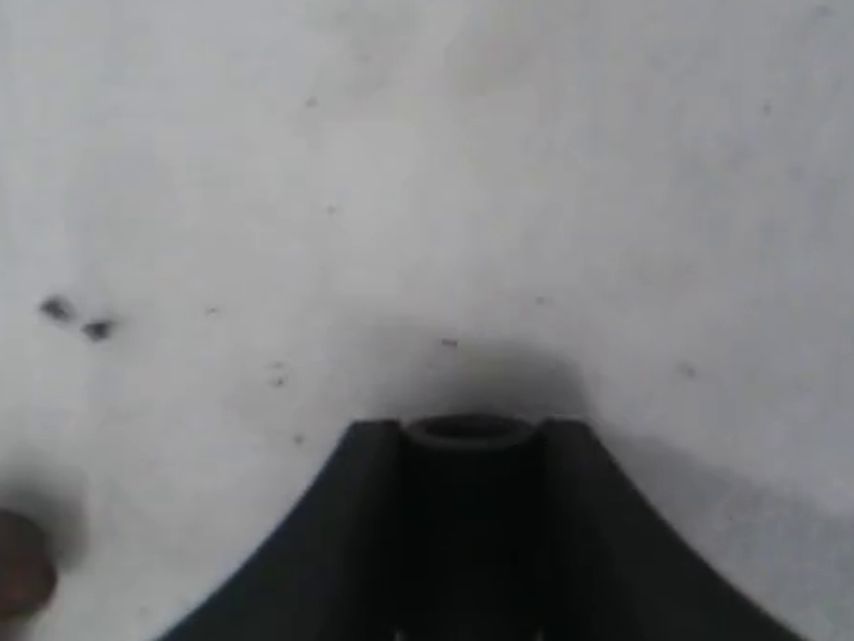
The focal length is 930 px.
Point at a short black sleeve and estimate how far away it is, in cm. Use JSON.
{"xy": [467, 562], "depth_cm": 10.4}
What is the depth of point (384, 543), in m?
0.097
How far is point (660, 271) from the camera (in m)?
0.118
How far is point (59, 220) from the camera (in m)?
0.130
